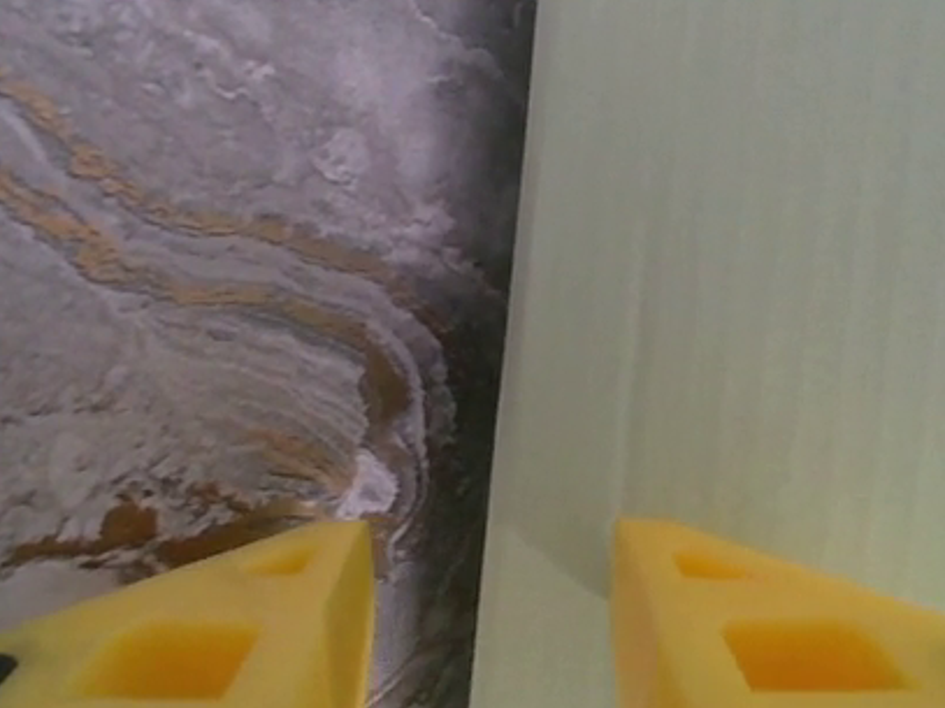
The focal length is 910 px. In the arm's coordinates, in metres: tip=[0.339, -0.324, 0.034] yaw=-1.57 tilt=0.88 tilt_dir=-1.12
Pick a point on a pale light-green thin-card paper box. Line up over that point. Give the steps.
Pale light-green thin-card paper box: at (862, 277)
Spot straight below the gripper: (484, 566)
Error right in the image ≈ 0.017 m
Error up in the image ≈ 0.031 m
Image right, in the arm's axes = (cos(yaw), sin(yaw)) = (cos(-1.57), sin(-1.57)) = (0.001, -1.000)
Image up, in the arm's axes = (-sin(yaw), cos(yaw)) = (1.000, 0.001)
Move = error right · image right + error up · image up = 0.017 · (0.001, -1.000) + 0.031 · (1.000, 0.001) = (0.031, -0.017) m
Target = tip + move = (0.339, -0.324) + (0.031, -0.017) = (0.370, -0.341) m
Distance to move = √(0.031² + (-0.017)²) = 0.035 m
Lined up before the move (within 0.02 m)? 0.035 ≥ 0.02, so no
